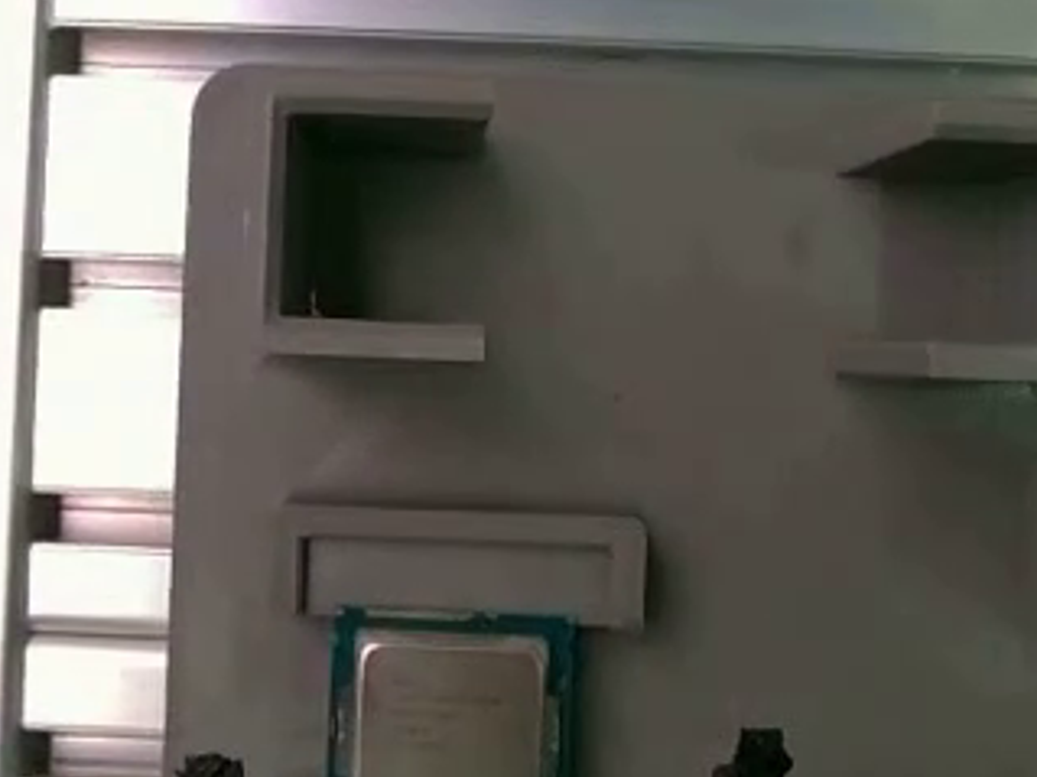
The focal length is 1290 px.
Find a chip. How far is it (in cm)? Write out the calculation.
Position in the image: (453, 707)
Edges: (332, 726), (570, 735)
Apparent size = sqrt((570 - 332)^2 + (735 - 726)^2) = 238 px
Actual size: about 3.7 cm
Depth = focal length * actual size / apparent size = 1290 * 3.7 / 238 = 20.1 cm
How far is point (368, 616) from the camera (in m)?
0.202
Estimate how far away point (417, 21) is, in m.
0.223
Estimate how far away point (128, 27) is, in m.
0.224
